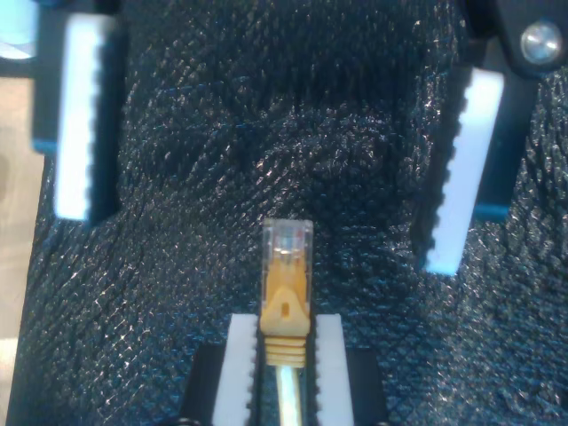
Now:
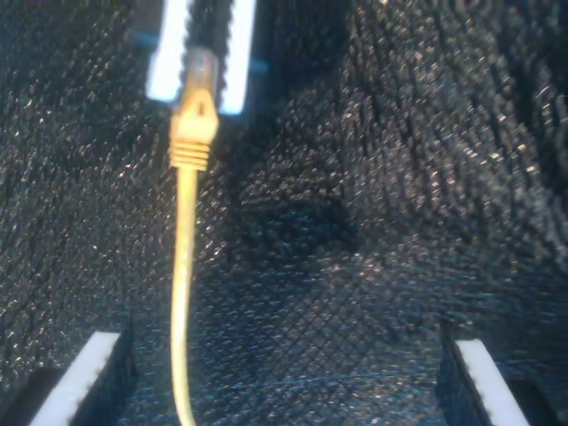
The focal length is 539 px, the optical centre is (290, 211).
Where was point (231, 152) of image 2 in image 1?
[327, 170]
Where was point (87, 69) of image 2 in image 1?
[179, 69]
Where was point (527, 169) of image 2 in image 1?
out of view
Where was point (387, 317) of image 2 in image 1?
[495, 379]
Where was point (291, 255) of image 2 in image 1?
[386, 294]
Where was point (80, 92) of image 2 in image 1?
[170, 94]
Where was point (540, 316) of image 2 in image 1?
out of view
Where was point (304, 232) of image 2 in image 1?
[404, 269]
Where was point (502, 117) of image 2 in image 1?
out of view
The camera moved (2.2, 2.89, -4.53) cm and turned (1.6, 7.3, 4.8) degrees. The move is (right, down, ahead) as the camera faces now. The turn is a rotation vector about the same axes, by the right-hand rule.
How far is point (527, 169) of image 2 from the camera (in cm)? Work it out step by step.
In image 1: out of view, so can't triangulate
Estimated depth ≈ 41.2 cm
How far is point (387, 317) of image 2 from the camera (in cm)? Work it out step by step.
In image 1: (495, 379)
Lens distortion: small
Corrected for the turn = (495, 379) rotated by (-1.6, -7.3, -4.8) degrees = (434, 374)
Disparity in y = 374 − 317 = 57 px
Pixels from centre = 374 − 211 = 163 px
Depth = (focal length × move down − pixels from centre × move ahead) / disparity = (539 × 2.89 − 163 × (-4.53)) / 57 = (1557.71 − (-738.39)) / 57 = 2296.1 / 57 = 40.3 cm
